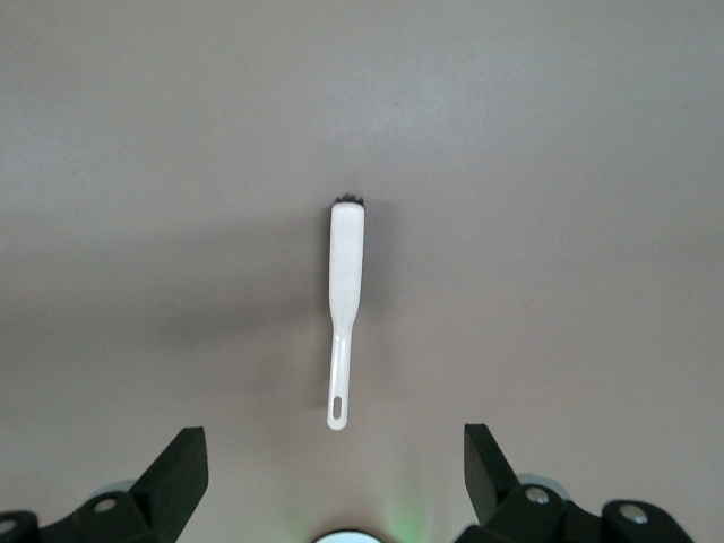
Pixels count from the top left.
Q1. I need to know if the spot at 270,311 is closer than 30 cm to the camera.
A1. no

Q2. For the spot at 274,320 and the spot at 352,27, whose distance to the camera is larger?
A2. the spot at 274,320

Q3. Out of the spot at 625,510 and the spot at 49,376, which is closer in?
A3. the spot at 625,510

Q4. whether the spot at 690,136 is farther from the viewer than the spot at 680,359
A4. no

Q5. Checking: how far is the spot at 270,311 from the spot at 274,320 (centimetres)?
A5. 1.4 cm

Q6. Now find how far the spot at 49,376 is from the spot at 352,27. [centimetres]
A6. 60.7 cm

